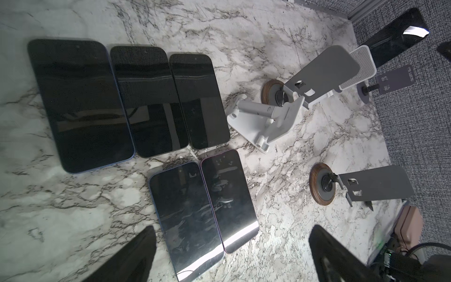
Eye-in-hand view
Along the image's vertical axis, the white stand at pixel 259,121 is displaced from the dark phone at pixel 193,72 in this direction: down.
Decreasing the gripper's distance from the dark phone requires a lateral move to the left.
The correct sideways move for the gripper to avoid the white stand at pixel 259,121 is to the left.
